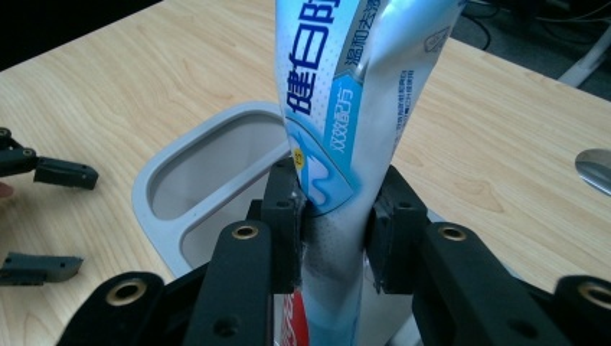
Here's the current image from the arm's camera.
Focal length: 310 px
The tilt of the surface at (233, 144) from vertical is 32 deg.
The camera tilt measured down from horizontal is 56 deg.
